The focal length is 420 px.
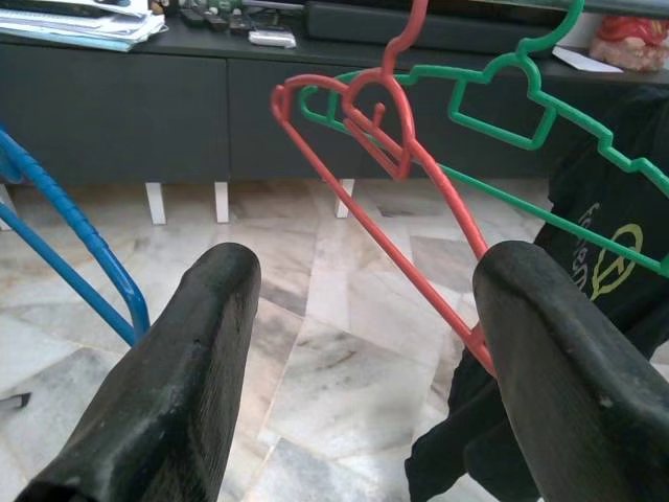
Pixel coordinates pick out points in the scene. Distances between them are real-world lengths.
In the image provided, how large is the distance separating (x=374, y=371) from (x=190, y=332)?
3.086 ft

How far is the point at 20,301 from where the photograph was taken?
96.5 cm

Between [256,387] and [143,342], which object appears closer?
[143,342]

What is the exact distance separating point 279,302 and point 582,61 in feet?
3.88

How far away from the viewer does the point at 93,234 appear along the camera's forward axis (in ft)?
0.49

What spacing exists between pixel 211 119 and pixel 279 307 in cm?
48.3

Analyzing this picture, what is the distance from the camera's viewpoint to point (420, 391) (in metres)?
0.94

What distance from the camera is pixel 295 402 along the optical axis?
0.88 metres

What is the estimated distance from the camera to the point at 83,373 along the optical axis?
0.86m

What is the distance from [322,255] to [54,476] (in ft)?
3.90

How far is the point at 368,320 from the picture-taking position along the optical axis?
3.520 ft

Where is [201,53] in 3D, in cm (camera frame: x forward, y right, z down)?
(88.1, -28.5, -42.2)

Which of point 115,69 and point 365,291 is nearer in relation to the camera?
point 115,69

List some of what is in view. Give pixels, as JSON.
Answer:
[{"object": "red hanger", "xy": [437, 178]}]

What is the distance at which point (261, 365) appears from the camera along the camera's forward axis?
0.93 m

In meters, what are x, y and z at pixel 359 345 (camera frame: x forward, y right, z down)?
(1.011, 0.057, 0.225)

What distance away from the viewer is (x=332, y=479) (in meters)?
0.78
